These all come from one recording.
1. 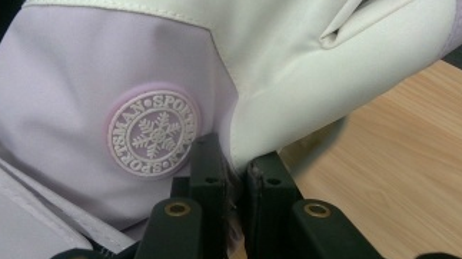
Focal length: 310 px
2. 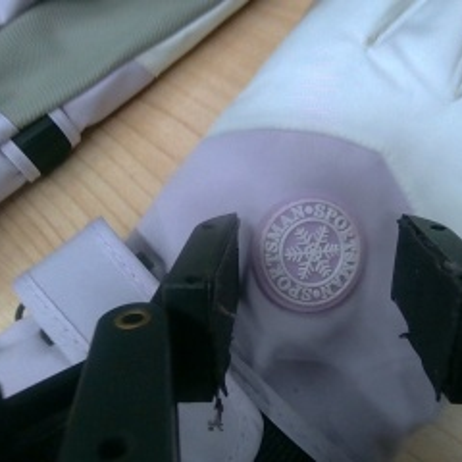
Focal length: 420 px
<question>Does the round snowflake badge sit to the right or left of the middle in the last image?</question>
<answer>Right</answer>
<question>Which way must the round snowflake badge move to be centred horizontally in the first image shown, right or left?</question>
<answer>Right</answer>
